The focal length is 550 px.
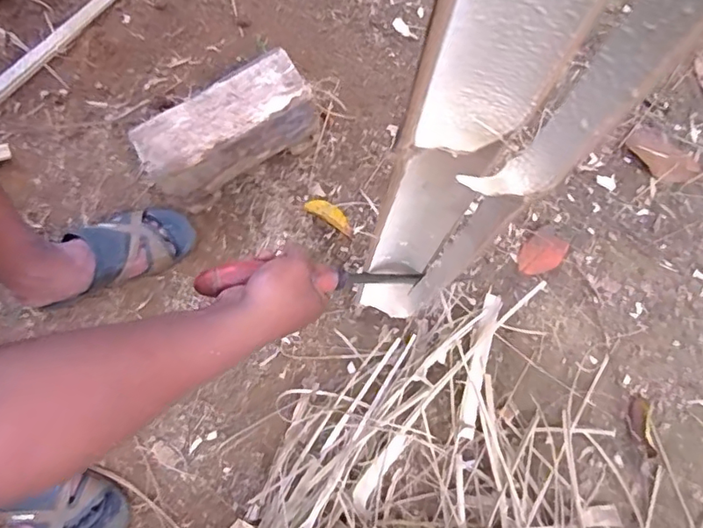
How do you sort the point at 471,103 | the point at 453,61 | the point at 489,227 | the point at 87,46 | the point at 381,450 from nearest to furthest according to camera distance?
the point at 453,61, the point at 471,103, the point at 489,227, the point at 381,450, the point at 87,46

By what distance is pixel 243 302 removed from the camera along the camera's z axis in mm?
449

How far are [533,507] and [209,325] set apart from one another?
559 mm

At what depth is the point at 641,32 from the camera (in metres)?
0.196

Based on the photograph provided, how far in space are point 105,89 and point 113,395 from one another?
779 millimetres

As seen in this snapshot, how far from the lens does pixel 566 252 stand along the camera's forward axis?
2.839 feet

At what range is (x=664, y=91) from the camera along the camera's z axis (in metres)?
0.948

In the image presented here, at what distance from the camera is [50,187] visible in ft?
3.063

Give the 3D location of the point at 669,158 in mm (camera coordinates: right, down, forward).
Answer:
(518, -172, 898)

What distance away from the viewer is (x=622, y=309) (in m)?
0.831

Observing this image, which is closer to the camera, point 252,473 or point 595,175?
point 252,473

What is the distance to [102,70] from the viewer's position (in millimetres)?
981

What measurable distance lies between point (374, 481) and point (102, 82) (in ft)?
2.649

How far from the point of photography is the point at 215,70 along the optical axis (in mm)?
982

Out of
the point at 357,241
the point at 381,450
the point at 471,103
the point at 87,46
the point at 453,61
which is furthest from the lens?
the point at 87,46

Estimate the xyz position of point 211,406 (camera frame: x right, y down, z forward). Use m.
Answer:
(-0.210, 0.214, 0.827)

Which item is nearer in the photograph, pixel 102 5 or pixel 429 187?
pixel 429 187

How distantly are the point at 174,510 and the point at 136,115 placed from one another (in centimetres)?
64.6

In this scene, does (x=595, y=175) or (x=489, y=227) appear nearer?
(x=489, y=227)

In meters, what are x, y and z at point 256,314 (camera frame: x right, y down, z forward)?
(-0.077, 0.041, 0.447)

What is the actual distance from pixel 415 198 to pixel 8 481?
0.335 m

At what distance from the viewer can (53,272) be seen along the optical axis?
0.777 m

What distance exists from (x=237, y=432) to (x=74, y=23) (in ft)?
2.558
